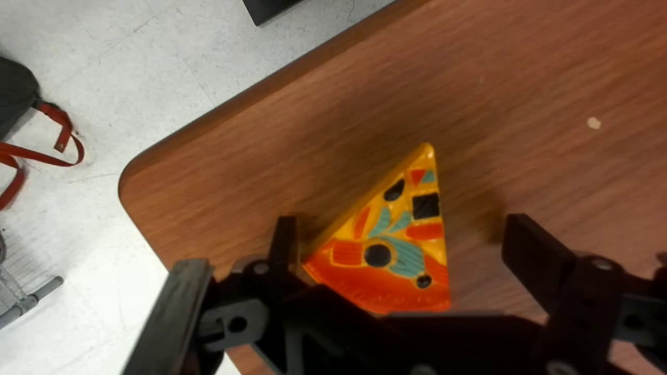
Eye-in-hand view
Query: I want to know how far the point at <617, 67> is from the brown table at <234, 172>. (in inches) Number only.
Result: 6.1
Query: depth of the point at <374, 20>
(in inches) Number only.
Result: 5.8
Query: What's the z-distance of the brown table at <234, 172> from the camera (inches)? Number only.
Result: 6.4
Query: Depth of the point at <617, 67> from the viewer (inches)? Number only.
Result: 5.7
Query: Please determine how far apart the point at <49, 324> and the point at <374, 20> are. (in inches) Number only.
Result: 49.7
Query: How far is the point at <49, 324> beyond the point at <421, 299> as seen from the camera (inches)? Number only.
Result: 34.9
